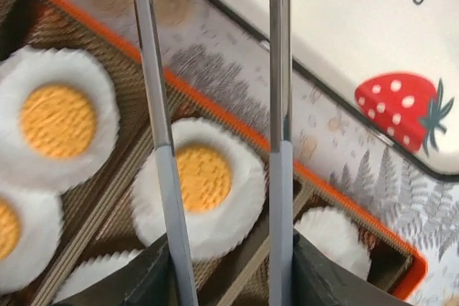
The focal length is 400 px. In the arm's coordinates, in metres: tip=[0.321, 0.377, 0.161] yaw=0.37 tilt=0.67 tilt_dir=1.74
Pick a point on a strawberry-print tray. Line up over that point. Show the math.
Strawberry-print tray: pixel (420, 44)
Where the gripper would land: (206, 171)
Gap right in the image ≈ 0.163 m
Gap up in the image ≈ 0.088 m
Image right, in the arm's axes = (cos(yaw), sin(yaw)) = (cos(0.37), sin(0.37)) = (0.932, 0.362)
Image up, in the arm's axes = (-sin(yaw), cos(yaw)) = (-0.362, 0.932)
Move = gap right · image right + gap up · image up = 0.163 · (0.932, 0.362) + 0.088 · (-0.362, 0.932) = (0.120, 0.141) m
Goal = tip + move = (0.321, 0.377) + (0.120, 0.141) = (0.441, 0.518) m
Distance to move = √(0.120² + 0.141²) = 0.185 m
Lined up to begin with (within 0.02 m)? 0.185 ≥ 0.02, so no
